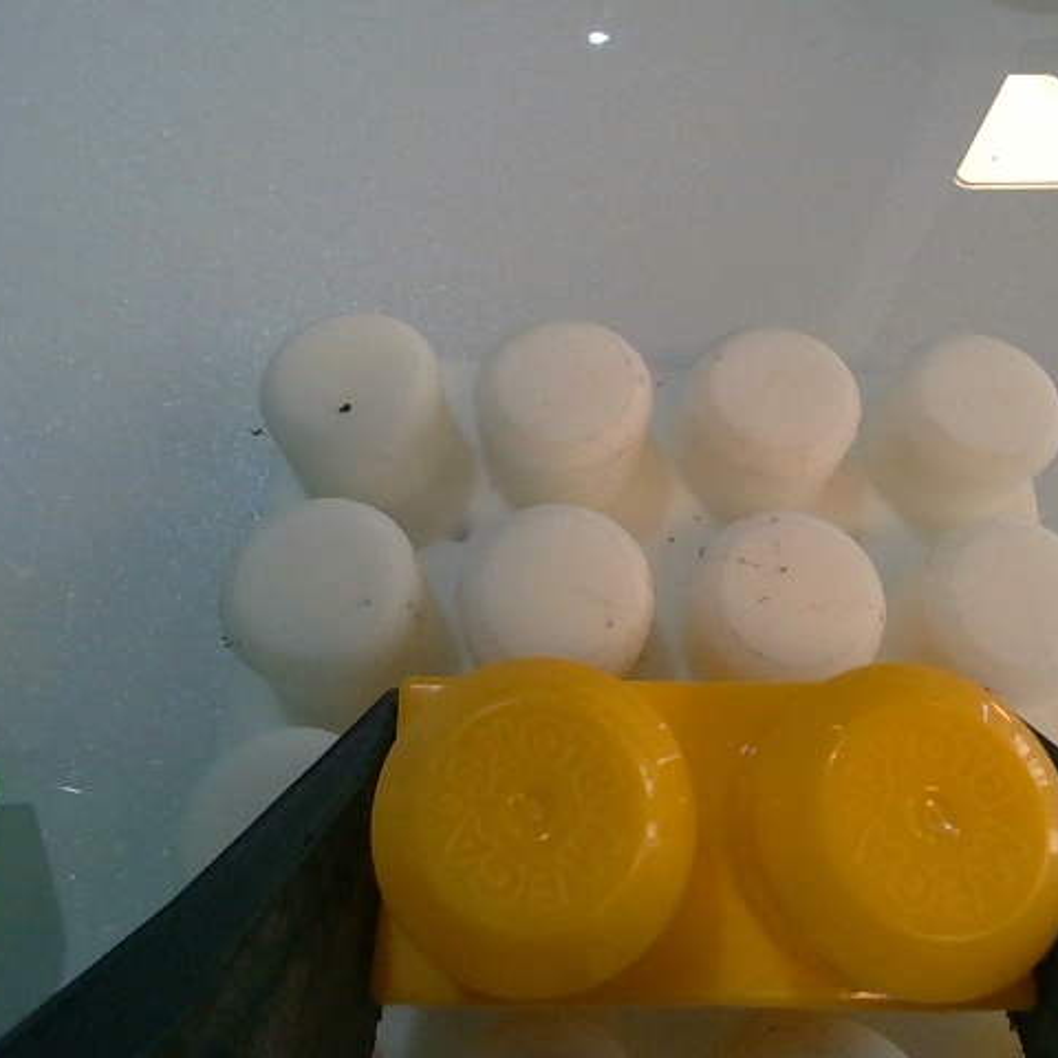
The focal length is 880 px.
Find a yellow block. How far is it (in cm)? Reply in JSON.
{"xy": [600, 838], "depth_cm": 6.7}
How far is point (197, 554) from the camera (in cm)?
14.4
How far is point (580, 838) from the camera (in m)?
0.067
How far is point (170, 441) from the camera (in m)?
0.152
